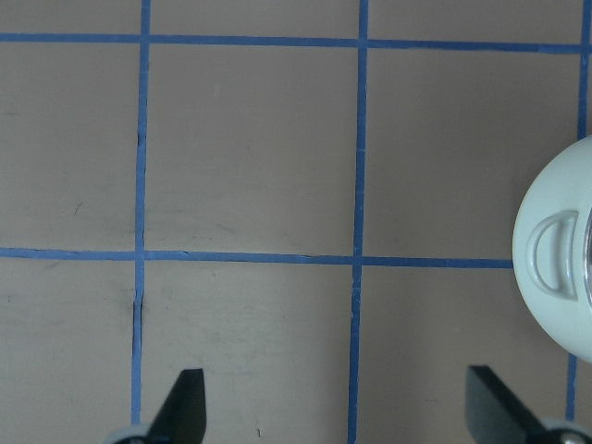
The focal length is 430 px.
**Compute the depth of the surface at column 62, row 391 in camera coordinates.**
The camera is 473 millimeters from the surface at column 62, row 391.

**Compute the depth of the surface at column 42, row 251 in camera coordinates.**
The camera is 472 millimeters from the surface at column 42, row 251.

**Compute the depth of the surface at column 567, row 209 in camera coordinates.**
The camera is 361 millimeters from the surface at column 567, row 209.

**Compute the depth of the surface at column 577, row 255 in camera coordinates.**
The camera is 338 millimeters from the surface at column 577, row 255.

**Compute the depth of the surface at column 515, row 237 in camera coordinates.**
The camera is 433 millimeters from the surface at column 515, row 237.

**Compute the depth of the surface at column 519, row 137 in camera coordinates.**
The camera is 466 millimeters from the surface at column 519, row 137.

